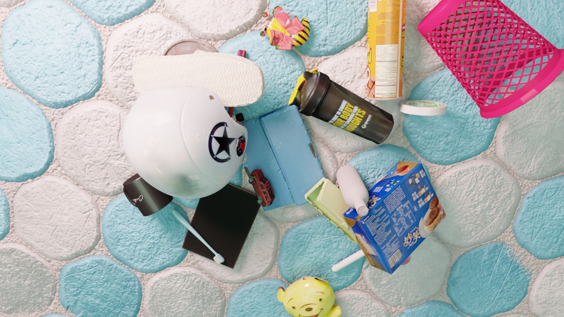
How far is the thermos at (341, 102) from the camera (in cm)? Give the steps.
Edge pixels: (297, 84), (389, 135)
True size across the view: about 22.4 cm
Size in the image = sqrt((389 - 297)^2 + (135 - 84)^2) = 105 px
Focal length: about 400 px
Depth = focal length * true size / size in the image = 400 * 22.4 / 105 = 85.3 cm
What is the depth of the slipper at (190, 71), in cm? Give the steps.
Edge pixels: (134, 65), (264, 85)
True size across the view: about 26.6 cm
Size in the image = sqrt((264 - 134)^2 + (85 - 65)^2) = 132 px
Depth = focal length * true size / size in the image = 400 * 26.6 / 132 = 80.6 cm
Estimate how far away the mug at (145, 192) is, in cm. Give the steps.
Edge pixels: (129, 177), (161, 209)
True size across the view: about 10.3 cm
Size in the image = sqrt((161 - 129)^2 + (209 - 177)^2) = 45 px
Depth = focal length * true size / size in the image = 400 * 10.3 / 45 = 91.6 cm
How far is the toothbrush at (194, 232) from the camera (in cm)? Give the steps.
Edge pixels: (172, 211), (222, 262)
True size across the view: about 17.7 cm
Size in the image = sqrt((222 - 172)^2 + (262 - 211)^2) = 71 px
Depth = focal length * true size / size in the image = 400 * 17.7 / 71 = 99.7 cm
